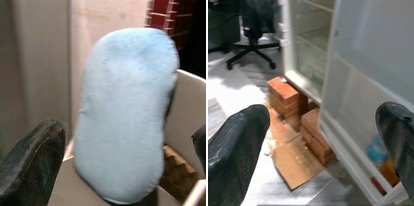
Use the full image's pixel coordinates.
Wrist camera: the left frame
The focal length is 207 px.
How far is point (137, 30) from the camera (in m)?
0.500
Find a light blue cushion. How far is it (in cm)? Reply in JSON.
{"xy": [123, 113], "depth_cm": 47.7}
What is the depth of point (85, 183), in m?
0.602
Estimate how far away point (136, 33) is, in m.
0.496
